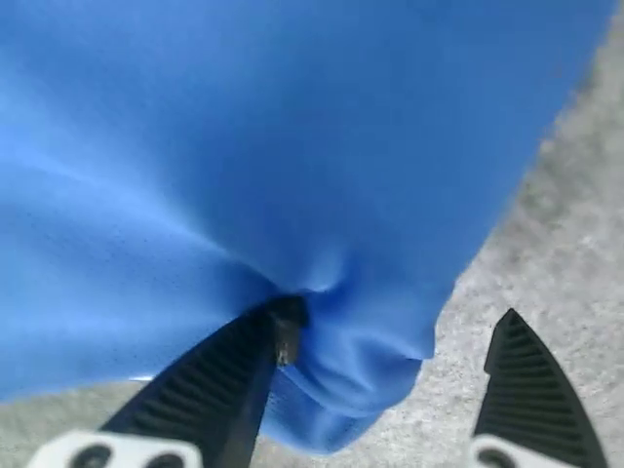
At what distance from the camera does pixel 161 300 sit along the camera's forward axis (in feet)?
0.394

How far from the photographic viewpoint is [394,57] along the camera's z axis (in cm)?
8.5

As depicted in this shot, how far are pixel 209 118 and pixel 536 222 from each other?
3.39 inches

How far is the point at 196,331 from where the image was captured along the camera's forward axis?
0.124m

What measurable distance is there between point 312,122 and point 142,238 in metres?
0.052

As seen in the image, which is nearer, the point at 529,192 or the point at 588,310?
the point at 529,192

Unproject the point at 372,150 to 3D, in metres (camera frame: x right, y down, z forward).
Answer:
(0.011, -0.018, 0.097)

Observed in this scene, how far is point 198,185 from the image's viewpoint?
0.101 meters

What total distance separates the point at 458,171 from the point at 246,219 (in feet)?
0.167

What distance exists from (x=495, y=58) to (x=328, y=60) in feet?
0.106

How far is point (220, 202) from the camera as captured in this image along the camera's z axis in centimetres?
10.3

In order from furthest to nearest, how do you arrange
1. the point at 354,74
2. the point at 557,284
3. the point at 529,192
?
the point at 557,284 > the point at 529,192 > the point at 354,74

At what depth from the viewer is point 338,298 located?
0.373 ft

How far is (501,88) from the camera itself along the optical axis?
89 millimetres

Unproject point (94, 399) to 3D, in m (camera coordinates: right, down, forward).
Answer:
(-0.074, 0.053, 0.143)

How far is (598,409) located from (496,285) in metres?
0.102

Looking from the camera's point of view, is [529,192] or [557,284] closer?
[529,192]

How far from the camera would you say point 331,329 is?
11.5 cm

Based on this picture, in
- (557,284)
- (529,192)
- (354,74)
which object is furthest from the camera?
(557,284)

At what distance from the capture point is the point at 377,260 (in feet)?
0.360

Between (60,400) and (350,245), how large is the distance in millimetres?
109

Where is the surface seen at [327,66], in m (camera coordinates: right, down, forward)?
(0.001, -0.033, 0.087)
